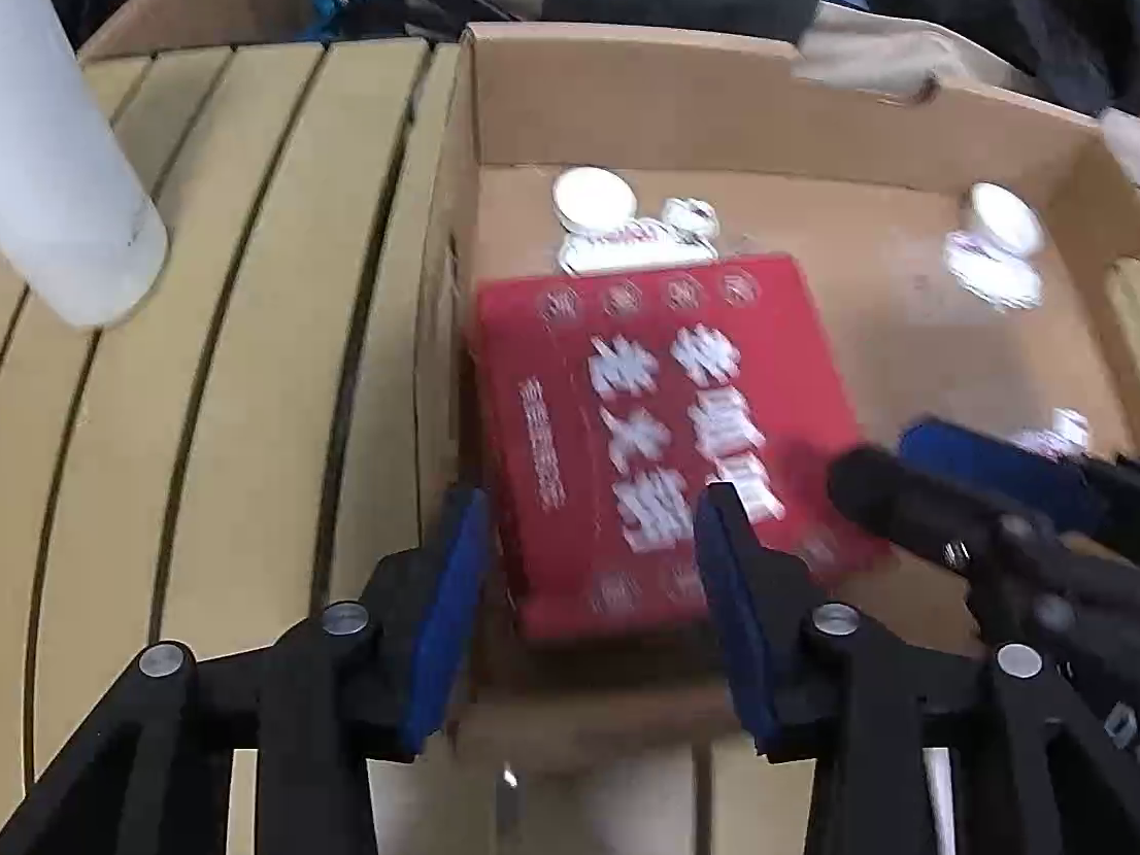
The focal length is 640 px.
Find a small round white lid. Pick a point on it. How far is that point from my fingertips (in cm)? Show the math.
Where the fingertips would meet: pixel (586, 503), depth ≈ 13.1 cm
Small round white lid: pixel (595, 200), depth ≈ 23.7 cm
Ahead = object depth − fingertip depth = 23.7 − 13.1 = 10.6 cm
Right of the fingertips ≈ 0.3 cm
Down from the fingertips ≈ -8.7 cm
Total distance = √(ahead² + right² + down²) = √(10.6² + 0.3² + (-8.7)²) = 13.7 cm
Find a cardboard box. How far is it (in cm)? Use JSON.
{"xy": [847, 181], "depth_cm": 27.3}
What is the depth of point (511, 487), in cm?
15.6
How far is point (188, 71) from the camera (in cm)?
27.5
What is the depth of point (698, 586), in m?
0.149
